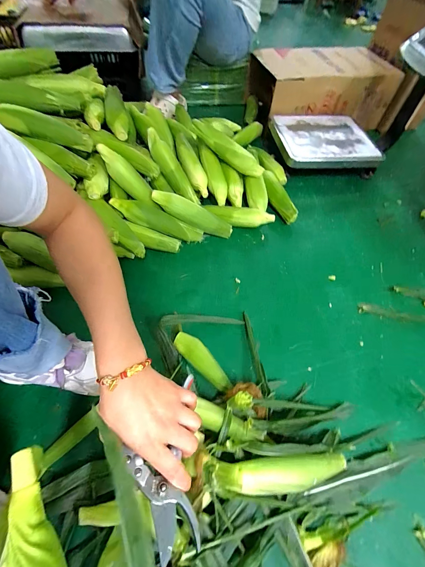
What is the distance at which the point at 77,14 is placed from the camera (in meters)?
0.968

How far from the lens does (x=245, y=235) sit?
767 millimetres

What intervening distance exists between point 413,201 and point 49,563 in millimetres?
1189

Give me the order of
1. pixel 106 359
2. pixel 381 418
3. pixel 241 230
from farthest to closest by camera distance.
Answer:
pixel 241 230 → pixel 381 418 → pixel 106 359

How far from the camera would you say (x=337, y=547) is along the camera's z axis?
399mm

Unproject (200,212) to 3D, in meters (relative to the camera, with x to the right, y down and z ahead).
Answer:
(-0.031, -0.190, 0.706)

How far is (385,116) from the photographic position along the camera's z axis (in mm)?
1193

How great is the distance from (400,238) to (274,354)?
1.908 ft

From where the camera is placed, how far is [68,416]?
492 mm

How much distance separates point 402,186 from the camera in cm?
96.3

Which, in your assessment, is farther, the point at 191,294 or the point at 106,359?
the point at 191,294

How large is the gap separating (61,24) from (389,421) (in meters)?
1.515

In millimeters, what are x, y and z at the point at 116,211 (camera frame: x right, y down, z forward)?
(-244, -184, 670)

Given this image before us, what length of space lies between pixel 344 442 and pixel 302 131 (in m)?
0.947

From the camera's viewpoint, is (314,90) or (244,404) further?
(314,90)

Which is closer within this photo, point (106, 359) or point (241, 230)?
point (106, 359)

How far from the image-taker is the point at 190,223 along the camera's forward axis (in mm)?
708

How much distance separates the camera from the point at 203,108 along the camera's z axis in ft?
3.985

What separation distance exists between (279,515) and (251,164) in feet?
2.539

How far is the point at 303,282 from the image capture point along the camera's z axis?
691mm

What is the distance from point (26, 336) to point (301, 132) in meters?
1.007

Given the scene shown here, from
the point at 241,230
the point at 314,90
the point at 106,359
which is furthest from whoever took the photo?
the point at 314,90

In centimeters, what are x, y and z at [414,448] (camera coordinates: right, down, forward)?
(37.2, 30.3, 48.5)
